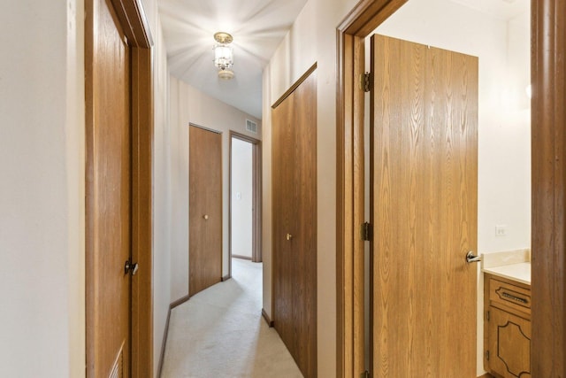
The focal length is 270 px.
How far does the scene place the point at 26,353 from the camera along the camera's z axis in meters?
0.49

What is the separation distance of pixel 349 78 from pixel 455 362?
1.74 meters

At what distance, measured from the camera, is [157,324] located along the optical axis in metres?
1.90

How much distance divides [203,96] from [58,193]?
10.9ft

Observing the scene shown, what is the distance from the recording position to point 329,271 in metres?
1.57

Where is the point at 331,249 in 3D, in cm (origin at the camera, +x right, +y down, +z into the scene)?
(28, 35, 155)

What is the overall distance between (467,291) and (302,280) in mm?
1025

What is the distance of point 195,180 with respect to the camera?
3514 millimetres

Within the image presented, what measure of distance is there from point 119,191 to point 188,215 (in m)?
2.26

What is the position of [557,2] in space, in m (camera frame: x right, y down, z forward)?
(0.61, -0.41, 0.59)

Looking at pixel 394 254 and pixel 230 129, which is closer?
pixel 394 254

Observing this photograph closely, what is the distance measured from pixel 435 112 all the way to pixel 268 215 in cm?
178

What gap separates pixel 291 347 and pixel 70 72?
2.29 m

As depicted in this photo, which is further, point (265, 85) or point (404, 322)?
point (265, 85)

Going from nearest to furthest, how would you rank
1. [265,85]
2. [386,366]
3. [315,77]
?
1. [386,366]
2. [315,77]
3. [265,85]

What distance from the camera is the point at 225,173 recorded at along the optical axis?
4.00 meters

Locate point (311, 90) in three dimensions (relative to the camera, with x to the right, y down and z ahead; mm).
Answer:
(197, -671, 1843)

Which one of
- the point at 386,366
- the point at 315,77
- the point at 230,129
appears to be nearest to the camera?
the point at 386,366

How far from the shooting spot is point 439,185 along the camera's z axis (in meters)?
1.52

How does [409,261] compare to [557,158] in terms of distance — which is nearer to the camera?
[557,158]

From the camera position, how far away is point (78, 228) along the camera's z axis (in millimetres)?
587

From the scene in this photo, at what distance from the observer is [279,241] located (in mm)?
2486

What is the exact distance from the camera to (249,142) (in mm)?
4582
